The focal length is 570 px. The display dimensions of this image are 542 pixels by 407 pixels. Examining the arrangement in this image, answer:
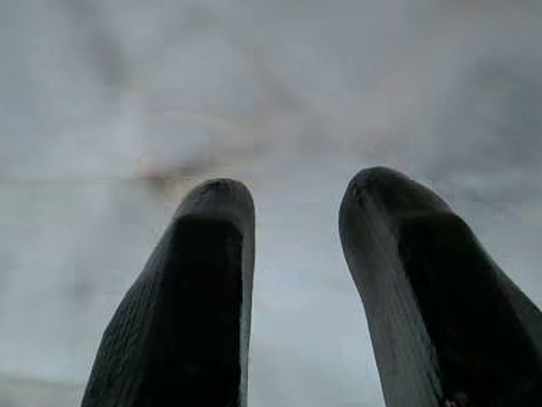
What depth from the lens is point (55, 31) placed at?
0.83 meters

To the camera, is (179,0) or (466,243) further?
(179,0)

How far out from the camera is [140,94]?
80.6 cm

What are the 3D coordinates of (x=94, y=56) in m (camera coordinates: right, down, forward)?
(-0.261, -0.216, 0.817)

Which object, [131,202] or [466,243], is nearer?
[466,243]

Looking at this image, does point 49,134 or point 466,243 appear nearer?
point 466,243

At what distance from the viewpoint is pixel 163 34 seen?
2.596 feet

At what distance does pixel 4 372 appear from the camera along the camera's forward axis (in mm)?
904

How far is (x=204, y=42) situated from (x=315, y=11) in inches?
6.39

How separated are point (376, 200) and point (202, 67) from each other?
73.3 centimetres

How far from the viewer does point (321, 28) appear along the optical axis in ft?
2.56

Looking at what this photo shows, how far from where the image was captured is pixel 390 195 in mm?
86

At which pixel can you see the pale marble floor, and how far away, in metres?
[18,102], 0.850 metres

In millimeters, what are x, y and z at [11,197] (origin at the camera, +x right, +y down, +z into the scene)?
(-400, -10, 868)

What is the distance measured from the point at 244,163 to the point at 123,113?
0.642ft

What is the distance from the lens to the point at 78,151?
2.732 ft

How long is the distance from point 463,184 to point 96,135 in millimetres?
511

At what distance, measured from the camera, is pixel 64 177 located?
0.84 m
